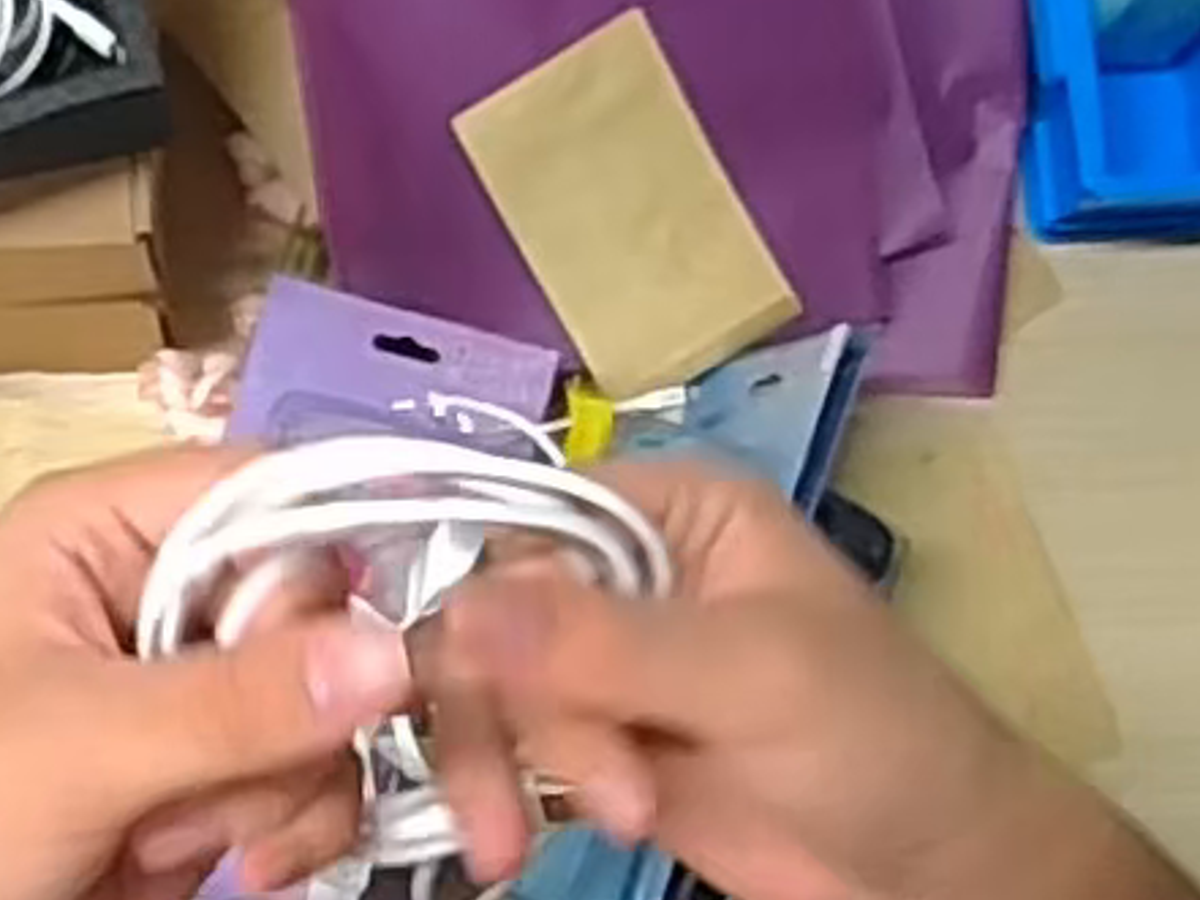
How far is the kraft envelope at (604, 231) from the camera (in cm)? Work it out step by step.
Edges: (543, 64), (710, 372)
True span ≈ 16.2 cm
Apparent span = √((710 − 543)² + (372 − 64)²) = 350 px
Focal length ≈ 1740 px
Distance = focal length × true span / apparent span = 1740 × 16.2 / 350 = 80.5 cm
